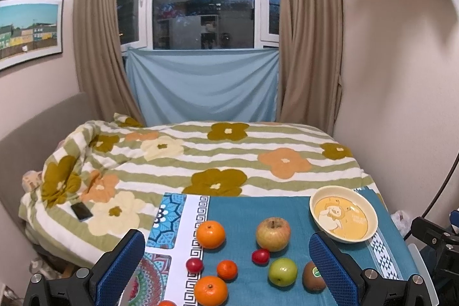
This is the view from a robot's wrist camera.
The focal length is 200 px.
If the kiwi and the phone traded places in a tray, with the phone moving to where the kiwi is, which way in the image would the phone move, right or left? Right
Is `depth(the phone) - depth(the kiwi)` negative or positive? Positive
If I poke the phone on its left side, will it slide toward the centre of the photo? Yes
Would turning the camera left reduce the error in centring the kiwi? No
